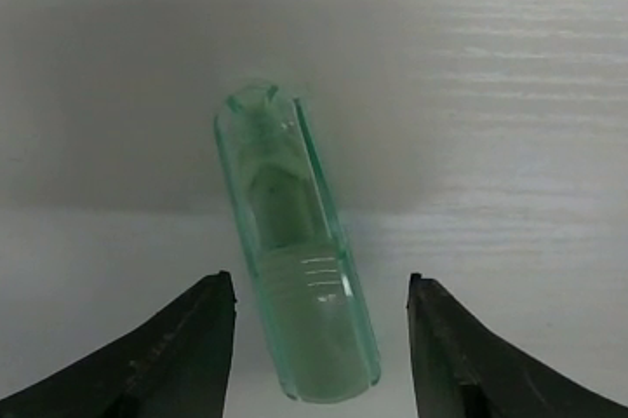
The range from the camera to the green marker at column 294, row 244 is 16.0 cm.
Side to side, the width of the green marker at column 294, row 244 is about 2.4 cm.
